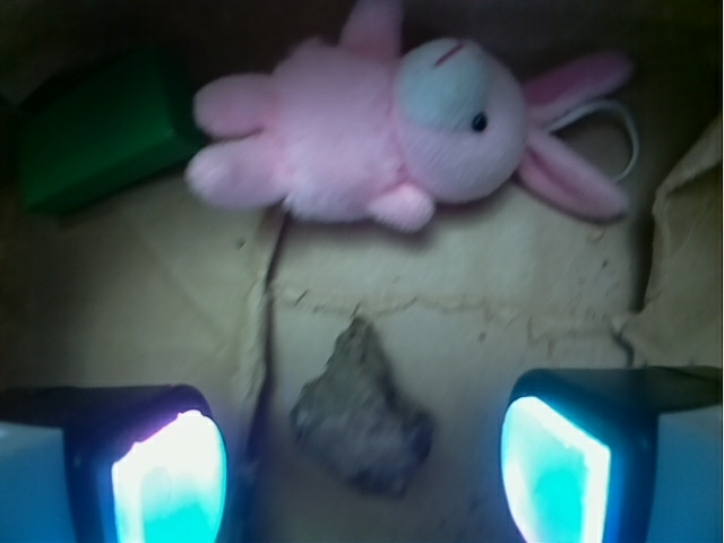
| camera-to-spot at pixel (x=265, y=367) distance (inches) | 4.4 |
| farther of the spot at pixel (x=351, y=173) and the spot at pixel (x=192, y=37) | spot at pixel (x=192, y=37) |
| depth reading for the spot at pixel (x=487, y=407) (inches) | 4.1 |
